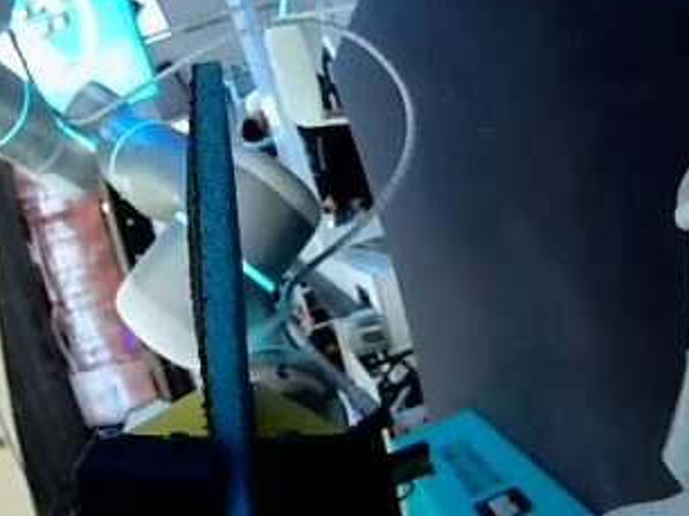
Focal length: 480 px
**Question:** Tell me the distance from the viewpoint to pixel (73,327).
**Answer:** 587.3 cm

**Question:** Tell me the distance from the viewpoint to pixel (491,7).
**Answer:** 35.4 cm

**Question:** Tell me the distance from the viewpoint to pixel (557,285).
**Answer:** 41.2 cm

